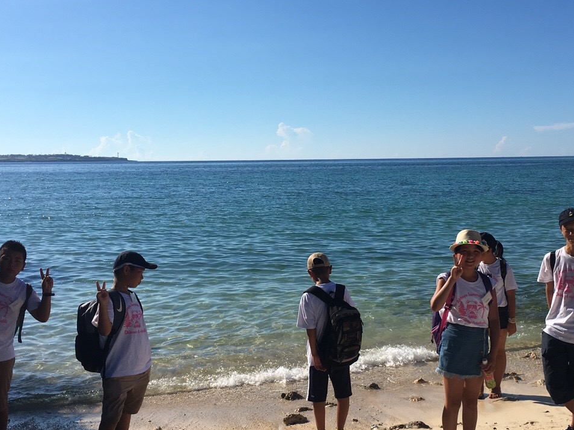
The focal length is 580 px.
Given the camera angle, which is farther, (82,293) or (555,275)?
(82,293)

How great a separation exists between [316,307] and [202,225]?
22.6 meters

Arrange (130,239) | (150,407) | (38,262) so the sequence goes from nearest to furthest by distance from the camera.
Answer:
(150,407) → (38,262) → (130,239)

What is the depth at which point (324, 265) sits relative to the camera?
4.98 meters

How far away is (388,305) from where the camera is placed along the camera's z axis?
36.9 ft

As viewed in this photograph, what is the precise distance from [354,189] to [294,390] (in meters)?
53.9

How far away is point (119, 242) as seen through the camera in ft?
71.1

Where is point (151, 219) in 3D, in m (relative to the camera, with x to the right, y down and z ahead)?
(-7.15, 0.29, 31.39)

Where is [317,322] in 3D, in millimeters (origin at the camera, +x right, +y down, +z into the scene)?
(264, 935, 4944)

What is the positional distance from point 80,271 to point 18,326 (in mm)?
10850

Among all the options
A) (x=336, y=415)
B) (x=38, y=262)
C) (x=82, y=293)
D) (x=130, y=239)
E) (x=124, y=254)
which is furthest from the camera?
(x=130, y=239)

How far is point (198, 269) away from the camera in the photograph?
50.5ft

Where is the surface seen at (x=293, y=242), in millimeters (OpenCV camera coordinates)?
(261, 1002, 20682)

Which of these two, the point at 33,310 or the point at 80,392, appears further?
the point at 80,392

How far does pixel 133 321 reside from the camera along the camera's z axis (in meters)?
4.43

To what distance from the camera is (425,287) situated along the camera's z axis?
496 inches

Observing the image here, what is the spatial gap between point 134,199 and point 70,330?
135ft

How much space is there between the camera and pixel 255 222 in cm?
2851

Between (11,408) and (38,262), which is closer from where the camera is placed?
(11,408)

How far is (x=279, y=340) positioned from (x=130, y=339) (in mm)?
5214

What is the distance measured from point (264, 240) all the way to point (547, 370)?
671 inches

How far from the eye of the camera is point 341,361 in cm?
491

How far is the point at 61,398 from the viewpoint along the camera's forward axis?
23.8 feet
